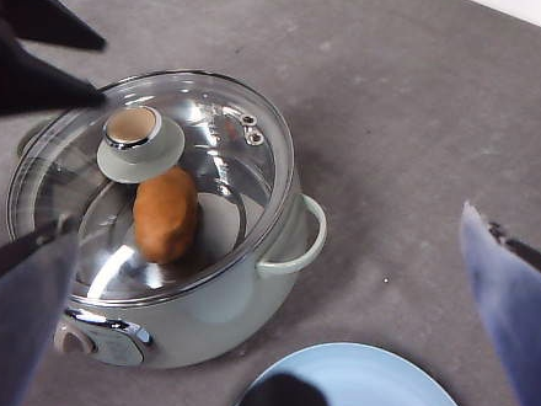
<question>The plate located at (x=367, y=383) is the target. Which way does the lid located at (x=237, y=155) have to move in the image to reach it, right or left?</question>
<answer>right</answer>
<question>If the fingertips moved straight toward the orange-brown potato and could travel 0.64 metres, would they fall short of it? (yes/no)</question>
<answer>no</answer>
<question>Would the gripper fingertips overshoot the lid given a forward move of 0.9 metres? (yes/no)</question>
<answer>yes</answer>
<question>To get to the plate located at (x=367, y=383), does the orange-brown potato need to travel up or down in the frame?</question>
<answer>down</answer>
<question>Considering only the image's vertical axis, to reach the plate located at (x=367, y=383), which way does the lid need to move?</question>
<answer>down</answer>
